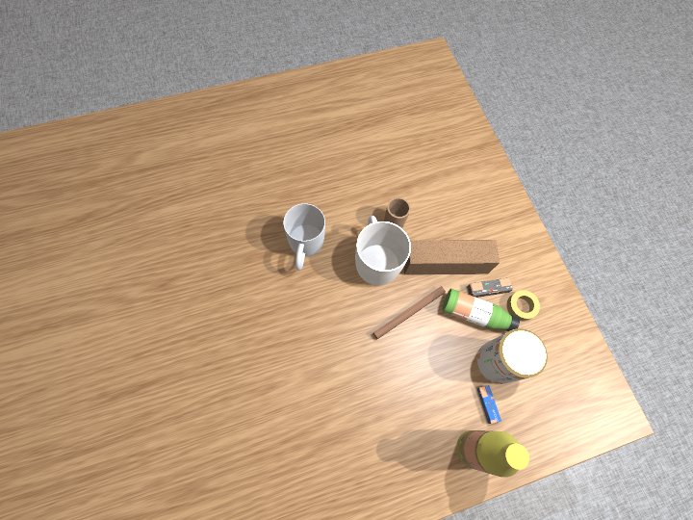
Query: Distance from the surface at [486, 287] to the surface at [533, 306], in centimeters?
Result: ~9 cm
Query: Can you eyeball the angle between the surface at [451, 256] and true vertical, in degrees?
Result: ~90°
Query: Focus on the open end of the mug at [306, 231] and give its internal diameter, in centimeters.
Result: ~7 cm
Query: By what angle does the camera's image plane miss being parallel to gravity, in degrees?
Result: ~69°
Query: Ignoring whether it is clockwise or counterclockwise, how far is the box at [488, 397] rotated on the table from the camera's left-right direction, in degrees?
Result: ~77°
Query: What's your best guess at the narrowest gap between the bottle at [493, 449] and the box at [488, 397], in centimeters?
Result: ~2 cm
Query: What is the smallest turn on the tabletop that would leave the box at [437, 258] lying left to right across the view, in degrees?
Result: ~1°
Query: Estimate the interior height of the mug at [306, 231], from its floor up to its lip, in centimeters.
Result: ~8 cm
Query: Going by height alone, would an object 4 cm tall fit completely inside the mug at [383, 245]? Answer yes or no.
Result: Yes
